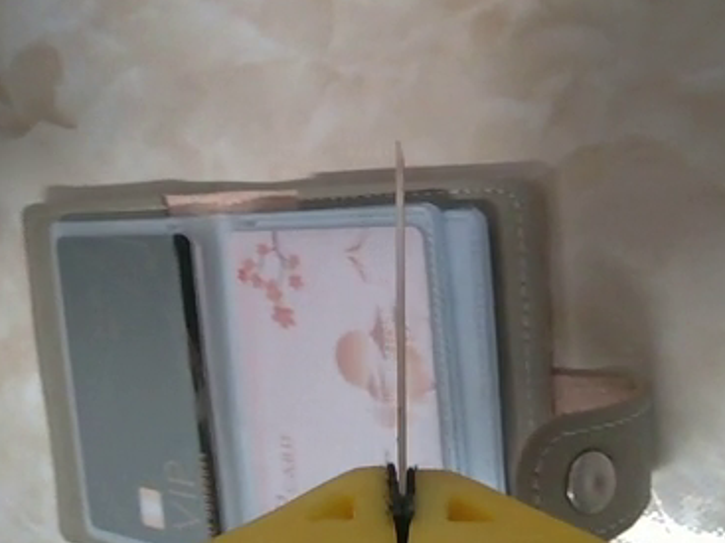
I want to know how far the surface at column 417, row 301 is from the surface at column 121, row 123.
around 4.2 inches
I want to know how far the surface at column 26, row 200 is from the camera.
around 9.7 inches
Next, the distance between the surface at column 352, row 243 and the surface at column 603, row 16.
around 2.7 inches
